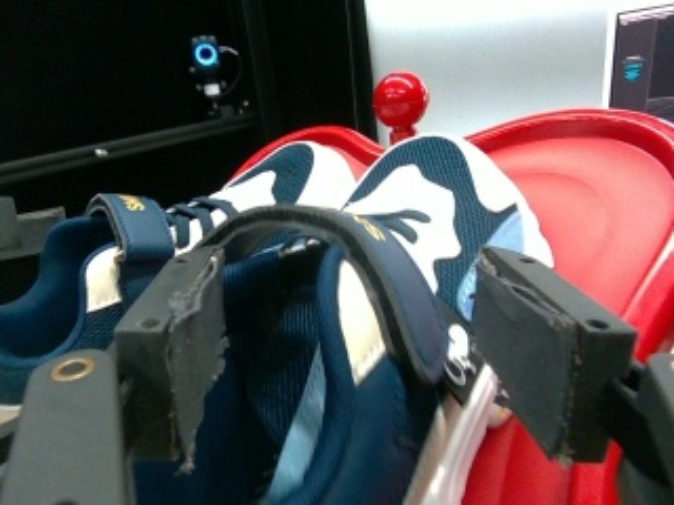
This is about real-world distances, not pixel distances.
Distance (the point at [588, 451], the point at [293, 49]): 1.535 m.
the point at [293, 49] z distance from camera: 1.441 m.
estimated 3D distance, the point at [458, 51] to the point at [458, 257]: 1.511 m.
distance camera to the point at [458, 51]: 1.480 m.
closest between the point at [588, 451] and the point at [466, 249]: The point at [588, 451].
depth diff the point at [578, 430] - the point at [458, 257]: -0.084 m.
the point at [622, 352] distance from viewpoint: 0.067 m.
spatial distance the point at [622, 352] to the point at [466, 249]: 0.093 m.
